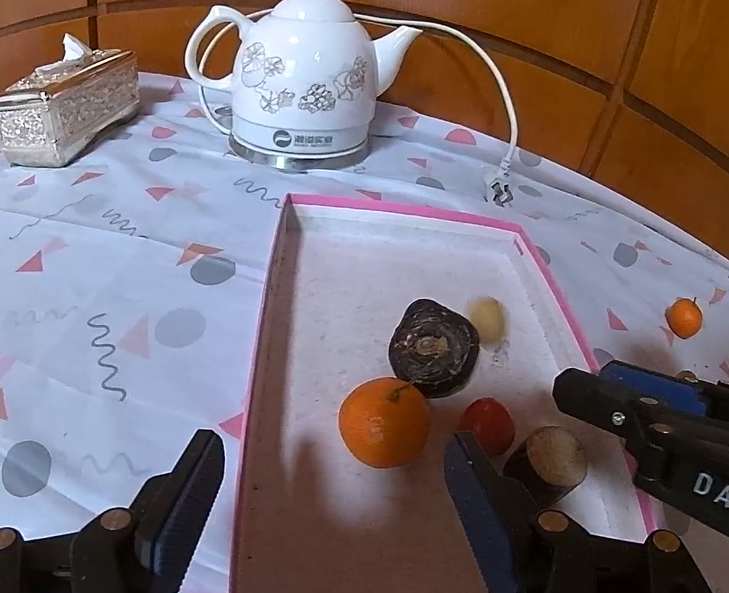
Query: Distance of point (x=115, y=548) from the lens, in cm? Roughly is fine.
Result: 6 centimetres.
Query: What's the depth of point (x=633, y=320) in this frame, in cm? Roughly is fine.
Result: 32 centimetres.
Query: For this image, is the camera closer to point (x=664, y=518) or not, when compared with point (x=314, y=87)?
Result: Yes.
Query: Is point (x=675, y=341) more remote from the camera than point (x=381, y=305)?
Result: Yes.
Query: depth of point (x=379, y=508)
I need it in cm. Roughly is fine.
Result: 16 centimetres.
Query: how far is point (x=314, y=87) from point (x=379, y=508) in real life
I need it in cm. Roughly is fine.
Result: 33 centimetres.
